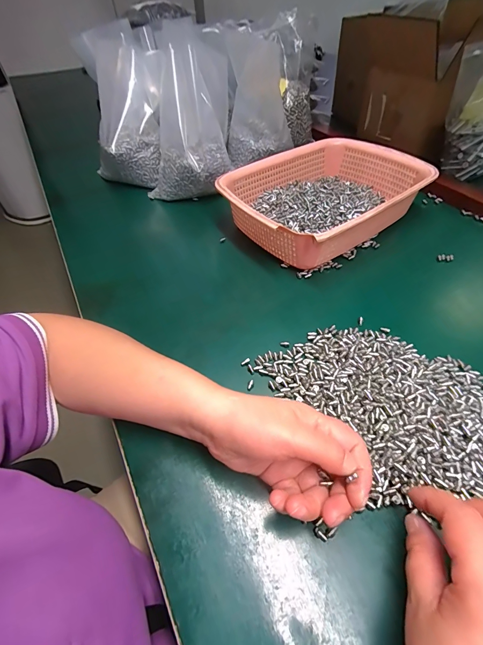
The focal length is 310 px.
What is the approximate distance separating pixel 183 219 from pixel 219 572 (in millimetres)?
546

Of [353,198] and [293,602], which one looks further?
[353,198]

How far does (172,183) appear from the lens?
53.7 cm

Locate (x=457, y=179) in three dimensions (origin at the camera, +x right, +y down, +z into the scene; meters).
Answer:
(0.401, -0.266, 0.573)

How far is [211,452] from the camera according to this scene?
0.772ft

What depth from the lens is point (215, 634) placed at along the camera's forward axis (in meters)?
0.198

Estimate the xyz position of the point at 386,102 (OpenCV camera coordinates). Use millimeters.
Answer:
(283, -428, 602)

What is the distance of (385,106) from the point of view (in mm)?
606

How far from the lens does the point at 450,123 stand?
1.810ft

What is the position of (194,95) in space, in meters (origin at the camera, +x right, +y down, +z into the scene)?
(-0.073, -0.350, 0.476)

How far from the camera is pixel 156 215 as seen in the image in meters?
0.617

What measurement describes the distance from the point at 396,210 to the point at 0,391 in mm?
501

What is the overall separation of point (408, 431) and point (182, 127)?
0.507 meters

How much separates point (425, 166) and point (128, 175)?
0.509 meters

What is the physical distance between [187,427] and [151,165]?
515 millimetres

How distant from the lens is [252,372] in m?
0.325

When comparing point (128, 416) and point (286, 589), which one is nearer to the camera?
point (286, 589)

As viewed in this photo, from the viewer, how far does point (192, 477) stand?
25.9 centimetres

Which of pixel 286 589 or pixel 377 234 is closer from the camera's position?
pixel 286 589

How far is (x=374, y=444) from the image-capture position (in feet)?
0.859

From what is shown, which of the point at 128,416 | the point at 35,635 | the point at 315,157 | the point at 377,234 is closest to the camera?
the point at 35,635

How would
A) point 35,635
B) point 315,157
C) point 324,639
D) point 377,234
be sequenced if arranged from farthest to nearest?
point 315,157 > point 377,234 > point 324,639 > point 35,635

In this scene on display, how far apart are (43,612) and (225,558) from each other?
0.367ft
